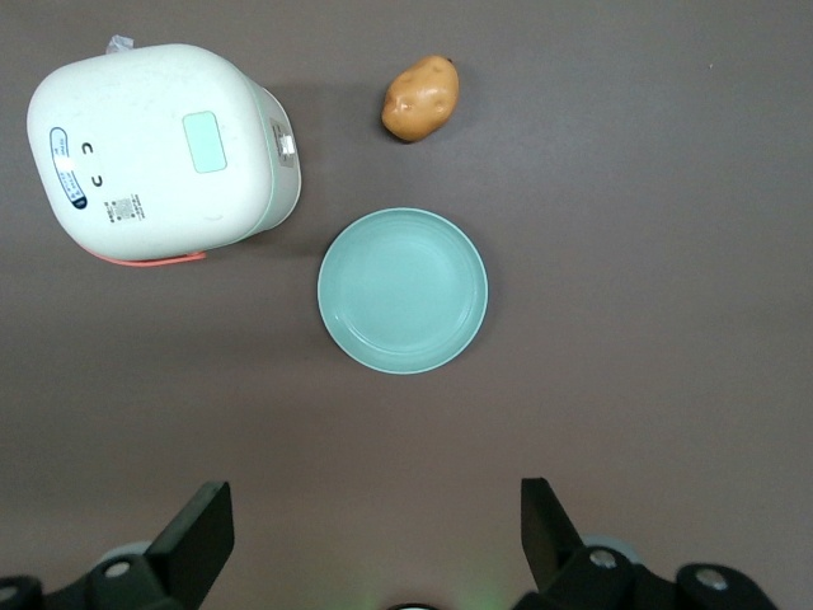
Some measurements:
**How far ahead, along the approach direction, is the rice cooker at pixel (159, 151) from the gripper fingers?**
9.7 inches

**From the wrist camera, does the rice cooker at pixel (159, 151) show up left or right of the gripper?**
Left

